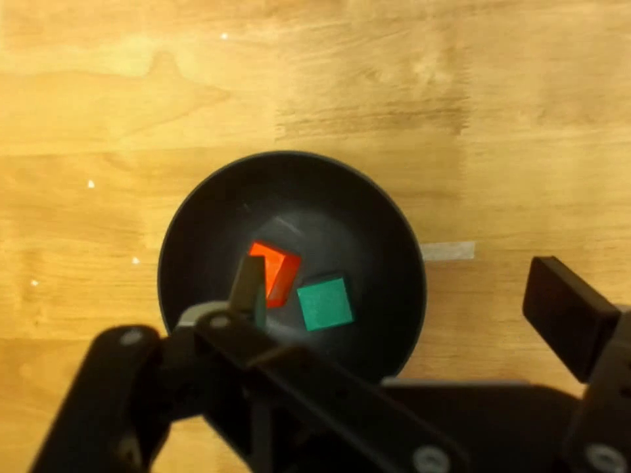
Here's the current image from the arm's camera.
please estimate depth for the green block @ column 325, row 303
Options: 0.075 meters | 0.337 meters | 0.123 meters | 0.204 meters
0.337 meters
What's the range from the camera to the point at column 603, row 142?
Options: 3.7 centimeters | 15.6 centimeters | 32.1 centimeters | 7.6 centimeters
32.1 centimeters
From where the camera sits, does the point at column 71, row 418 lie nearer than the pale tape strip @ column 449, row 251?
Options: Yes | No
Yes
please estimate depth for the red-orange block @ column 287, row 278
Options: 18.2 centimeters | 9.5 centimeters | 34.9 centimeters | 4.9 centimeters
34.9 centimeters
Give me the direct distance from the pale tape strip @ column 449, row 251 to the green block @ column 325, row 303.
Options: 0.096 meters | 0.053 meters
0.096 meters
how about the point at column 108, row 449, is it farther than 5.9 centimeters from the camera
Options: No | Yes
Yes
